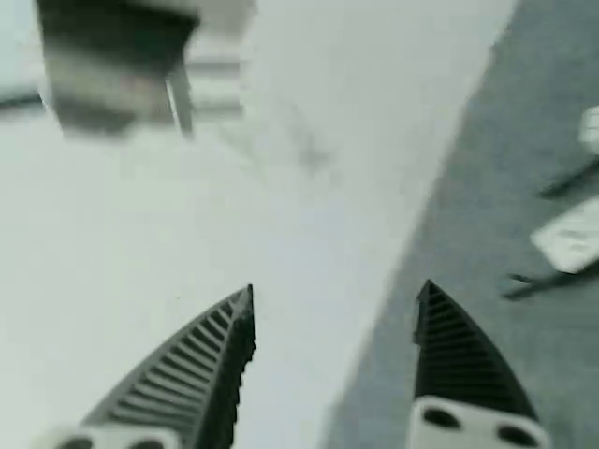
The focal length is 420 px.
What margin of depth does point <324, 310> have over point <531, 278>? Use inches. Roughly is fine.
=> 7
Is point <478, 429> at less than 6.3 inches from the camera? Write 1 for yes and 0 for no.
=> 1
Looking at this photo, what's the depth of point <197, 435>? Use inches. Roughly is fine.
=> 3
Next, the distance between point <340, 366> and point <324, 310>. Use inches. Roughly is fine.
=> 3
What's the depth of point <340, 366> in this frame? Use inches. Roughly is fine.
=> 20
